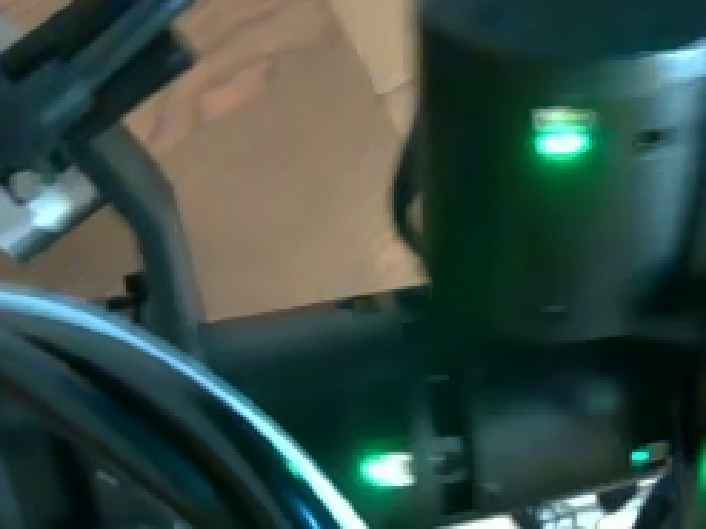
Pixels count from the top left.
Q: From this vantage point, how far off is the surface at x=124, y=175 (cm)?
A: Roughly 17.6 cm
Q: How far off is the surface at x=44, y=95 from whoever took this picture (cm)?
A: Roughly 16.8 cm
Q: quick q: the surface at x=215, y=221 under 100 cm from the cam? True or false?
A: True
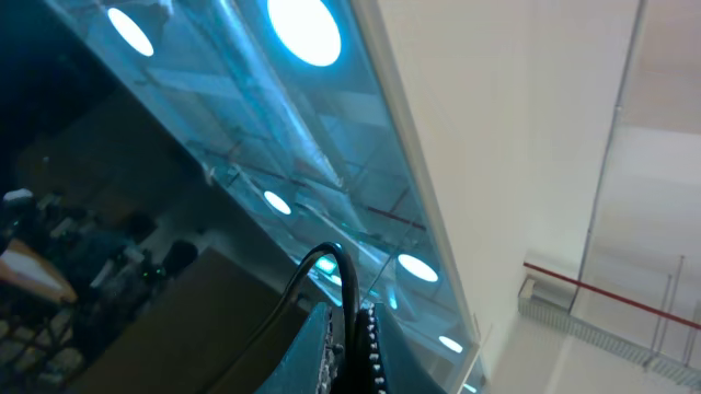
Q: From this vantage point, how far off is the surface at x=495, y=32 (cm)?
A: Roughly 119.3 cm
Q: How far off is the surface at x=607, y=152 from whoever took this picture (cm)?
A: Roughly 178.7 cm
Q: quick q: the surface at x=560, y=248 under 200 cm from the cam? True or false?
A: False
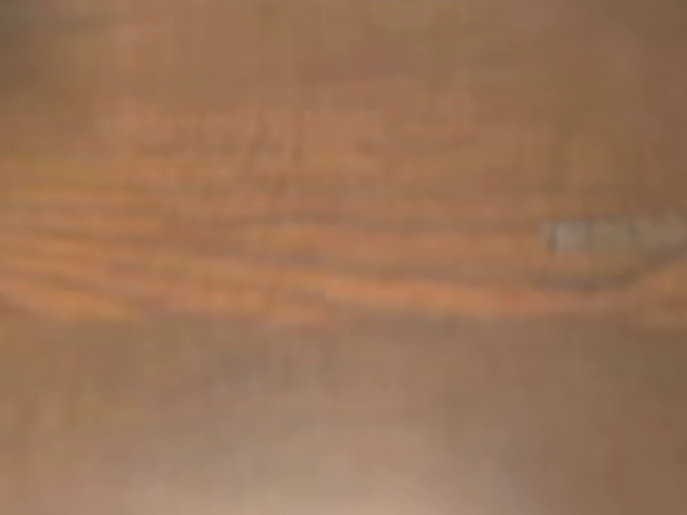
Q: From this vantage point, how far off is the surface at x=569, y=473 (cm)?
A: Roughly 44.2 cm
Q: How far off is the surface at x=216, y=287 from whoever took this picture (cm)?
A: Roughly 49.0 cm
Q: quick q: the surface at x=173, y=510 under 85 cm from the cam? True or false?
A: True
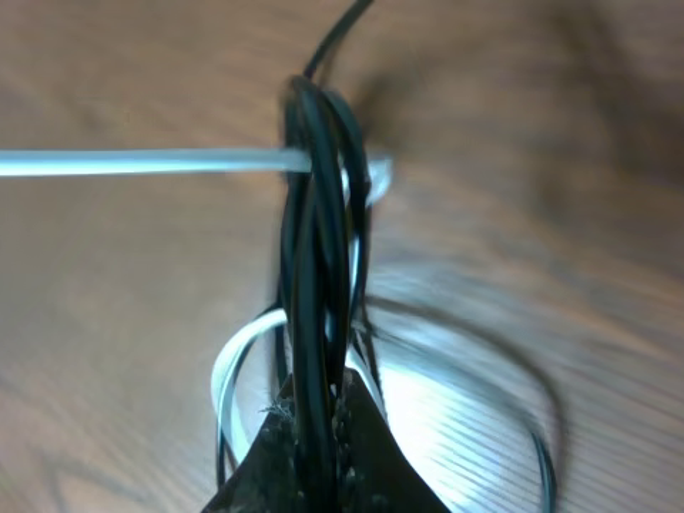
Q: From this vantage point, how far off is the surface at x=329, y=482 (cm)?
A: Roughly 7.1 cm
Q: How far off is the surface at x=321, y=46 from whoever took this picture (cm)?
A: Roughly 18.8 cm
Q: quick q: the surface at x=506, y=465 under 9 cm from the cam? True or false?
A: False
